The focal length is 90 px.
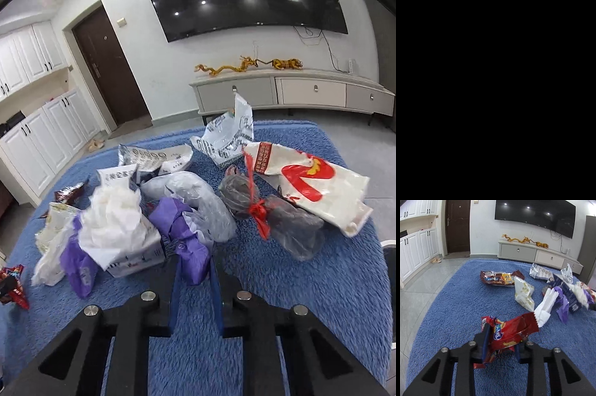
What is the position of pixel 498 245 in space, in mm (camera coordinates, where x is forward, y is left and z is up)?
(1572, 6, 996)

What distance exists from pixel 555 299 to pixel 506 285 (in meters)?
0.14

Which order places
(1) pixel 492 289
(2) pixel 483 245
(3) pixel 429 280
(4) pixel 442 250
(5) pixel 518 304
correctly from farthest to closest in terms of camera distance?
1. (4) pixel 442 250
2. (2) pixel 483 245
3. (3) pixel 429 280
4. (1) pixel 492 289
5. (5) pixel 518 304

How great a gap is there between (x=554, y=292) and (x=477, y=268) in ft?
0.89

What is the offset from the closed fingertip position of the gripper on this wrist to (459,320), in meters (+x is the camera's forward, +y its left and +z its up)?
(0.037, 0.080, -0.003)

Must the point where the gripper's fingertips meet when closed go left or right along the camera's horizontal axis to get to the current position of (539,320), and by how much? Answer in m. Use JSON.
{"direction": "right", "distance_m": 0.069}

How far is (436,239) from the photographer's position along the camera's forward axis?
5.445 ft

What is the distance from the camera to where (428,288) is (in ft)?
3.30

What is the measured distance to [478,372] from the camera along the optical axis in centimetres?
10.2

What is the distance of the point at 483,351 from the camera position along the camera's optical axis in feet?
0.23

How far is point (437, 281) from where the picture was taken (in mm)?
1120

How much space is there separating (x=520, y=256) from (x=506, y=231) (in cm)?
56.1

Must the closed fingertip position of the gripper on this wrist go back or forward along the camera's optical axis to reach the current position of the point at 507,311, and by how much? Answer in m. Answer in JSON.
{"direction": "forward", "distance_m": 0.063}

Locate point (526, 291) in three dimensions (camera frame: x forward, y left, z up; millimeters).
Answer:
(192, -61, 15)

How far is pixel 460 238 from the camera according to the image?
194.0 centimetres

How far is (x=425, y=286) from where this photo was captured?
104.8cm

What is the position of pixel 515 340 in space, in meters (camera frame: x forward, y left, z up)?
(0.081, -0.016, -0.041)

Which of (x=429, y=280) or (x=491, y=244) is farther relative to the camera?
(x=491, y=244)

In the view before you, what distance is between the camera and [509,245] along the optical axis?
1293 millimetres

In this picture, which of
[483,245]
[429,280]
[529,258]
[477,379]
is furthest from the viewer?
[483,245]

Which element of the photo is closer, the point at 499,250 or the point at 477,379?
the point at 477,379

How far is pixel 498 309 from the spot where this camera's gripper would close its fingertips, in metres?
0.07

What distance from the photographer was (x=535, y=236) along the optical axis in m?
1.34

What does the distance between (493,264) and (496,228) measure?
4.846 ft

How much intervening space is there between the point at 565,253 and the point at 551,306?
6.881 feet

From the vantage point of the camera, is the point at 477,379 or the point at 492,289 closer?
the point at 477,379

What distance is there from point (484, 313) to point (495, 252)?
175.5cm
